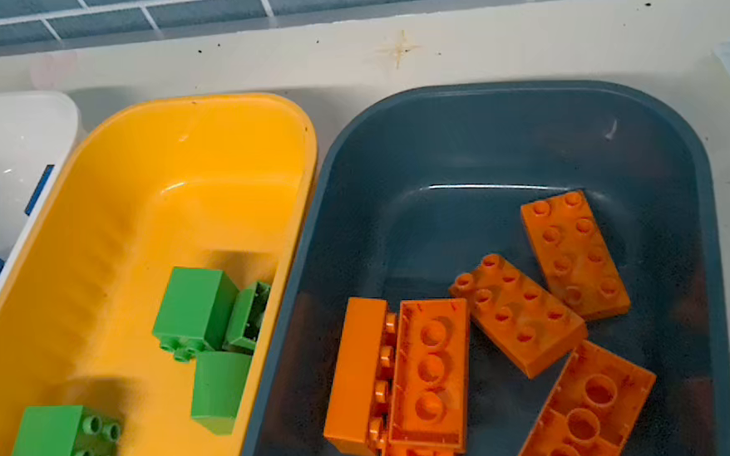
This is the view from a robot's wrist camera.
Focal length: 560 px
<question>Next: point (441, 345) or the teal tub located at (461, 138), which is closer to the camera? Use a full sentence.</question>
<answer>Between the teal tub located at (461, 138) and point (441, 345), the nearer to the camera turns out to be point (441, 345).</answer>
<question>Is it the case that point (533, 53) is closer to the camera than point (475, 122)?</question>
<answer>No.</answer>
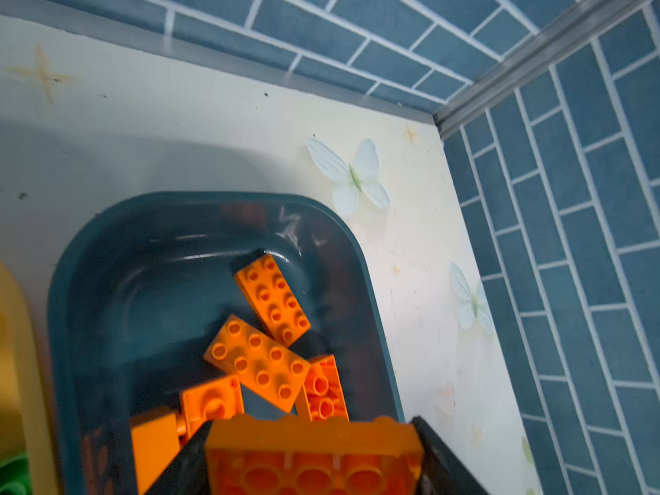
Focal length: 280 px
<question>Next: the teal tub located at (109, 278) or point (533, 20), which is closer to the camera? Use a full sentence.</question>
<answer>Between point (533, 20) and the teal tub located at (109, 278), the nearer to the camera turns out to be the teal tub located at (109, 278).</answer>
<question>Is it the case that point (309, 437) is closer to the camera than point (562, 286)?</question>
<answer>Yes.</answer>
